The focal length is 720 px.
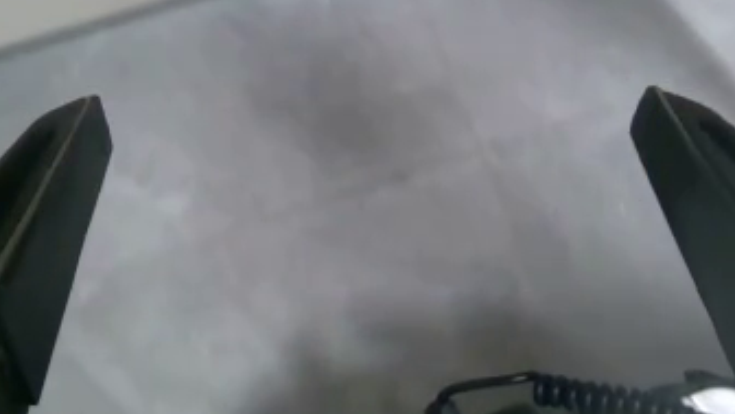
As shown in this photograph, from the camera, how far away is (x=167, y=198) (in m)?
0.73

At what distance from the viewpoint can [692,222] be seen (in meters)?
0.11

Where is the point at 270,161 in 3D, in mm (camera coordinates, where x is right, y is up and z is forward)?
(-99, 49, 737)

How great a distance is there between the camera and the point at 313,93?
0.75 meters

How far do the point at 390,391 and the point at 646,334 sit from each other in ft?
0.85

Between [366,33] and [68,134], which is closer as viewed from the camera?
[68,134]

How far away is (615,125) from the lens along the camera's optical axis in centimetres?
76.3

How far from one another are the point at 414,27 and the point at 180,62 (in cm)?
25.4

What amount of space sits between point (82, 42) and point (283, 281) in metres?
0.33

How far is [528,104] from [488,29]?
0.302ft

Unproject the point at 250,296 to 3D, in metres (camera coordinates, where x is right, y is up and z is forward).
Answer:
(-0.114, -0.086, 0.708)

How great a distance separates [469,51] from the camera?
0.77 meters

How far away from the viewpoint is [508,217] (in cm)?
73.9

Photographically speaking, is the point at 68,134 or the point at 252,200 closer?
the point at 68,134

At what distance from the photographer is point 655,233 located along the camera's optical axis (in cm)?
74.5

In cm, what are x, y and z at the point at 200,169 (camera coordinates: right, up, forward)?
(-17.1, 3.9, 73.2)

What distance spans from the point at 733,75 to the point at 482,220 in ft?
1.06

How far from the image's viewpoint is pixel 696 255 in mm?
106

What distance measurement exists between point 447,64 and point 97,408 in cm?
49.2

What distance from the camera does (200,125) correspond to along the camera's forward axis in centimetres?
74.0
